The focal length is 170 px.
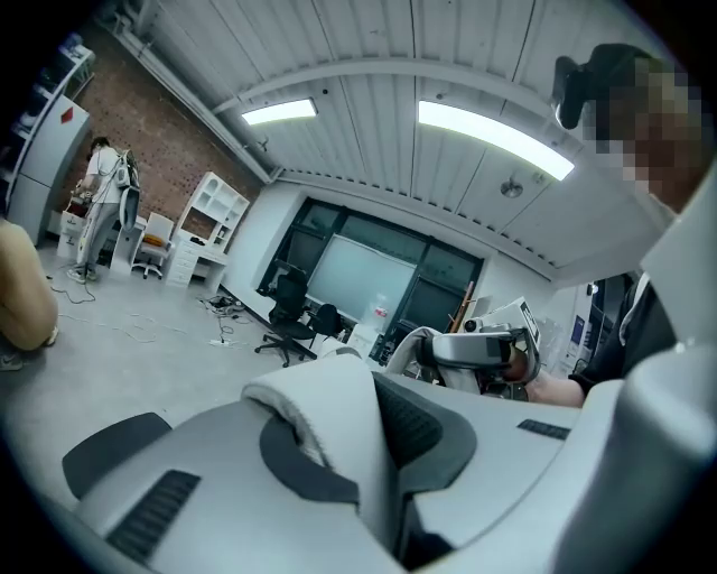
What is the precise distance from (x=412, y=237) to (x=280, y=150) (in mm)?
3054

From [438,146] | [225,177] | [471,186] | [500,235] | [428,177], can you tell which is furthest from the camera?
[225,177]

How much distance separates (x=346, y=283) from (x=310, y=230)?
4.534 ft

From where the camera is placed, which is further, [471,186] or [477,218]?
[477,218]

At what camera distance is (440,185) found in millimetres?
1981

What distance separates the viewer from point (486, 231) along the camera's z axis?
2.253m

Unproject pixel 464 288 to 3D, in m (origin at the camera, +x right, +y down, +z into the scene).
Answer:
(1.755, 0.009, 2.657)

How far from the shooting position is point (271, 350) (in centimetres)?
212.1

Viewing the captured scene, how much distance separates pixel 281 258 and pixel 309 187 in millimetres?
1580

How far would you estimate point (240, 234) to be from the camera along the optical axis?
3.256 meters

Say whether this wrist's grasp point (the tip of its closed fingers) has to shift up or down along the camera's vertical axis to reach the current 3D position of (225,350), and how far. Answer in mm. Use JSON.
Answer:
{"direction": "down", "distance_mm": 645}

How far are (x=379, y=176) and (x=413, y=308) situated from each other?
7.330ft

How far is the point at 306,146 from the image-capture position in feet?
7.368

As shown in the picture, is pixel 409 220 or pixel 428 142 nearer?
pixel 428 142

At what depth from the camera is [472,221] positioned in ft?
7.570

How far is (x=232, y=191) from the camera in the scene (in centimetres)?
255.2

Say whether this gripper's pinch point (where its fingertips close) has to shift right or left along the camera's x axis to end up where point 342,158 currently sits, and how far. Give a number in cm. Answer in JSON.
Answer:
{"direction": "left", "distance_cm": 32.5}

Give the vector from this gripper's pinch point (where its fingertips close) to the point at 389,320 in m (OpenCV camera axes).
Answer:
(0.437, 0.472, 2.621)

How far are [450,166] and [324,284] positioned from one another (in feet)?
8.729

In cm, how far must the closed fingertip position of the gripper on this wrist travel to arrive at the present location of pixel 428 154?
233.0

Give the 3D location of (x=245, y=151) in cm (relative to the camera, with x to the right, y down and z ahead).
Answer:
(-216.1, -253.7, 226.6)

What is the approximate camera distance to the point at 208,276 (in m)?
2.858

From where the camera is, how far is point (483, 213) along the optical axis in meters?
2.012

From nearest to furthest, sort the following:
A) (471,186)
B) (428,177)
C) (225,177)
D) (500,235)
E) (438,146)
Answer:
(438,146) → (471,186) → (428,177) → (500,235) → (225,177)

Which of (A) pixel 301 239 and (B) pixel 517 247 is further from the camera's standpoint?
(A) pixel 301 239

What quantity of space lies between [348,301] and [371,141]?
243.0cm

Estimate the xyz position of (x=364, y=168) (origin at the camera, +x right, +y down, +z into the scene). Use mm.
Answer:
(38, -1885, 2346)
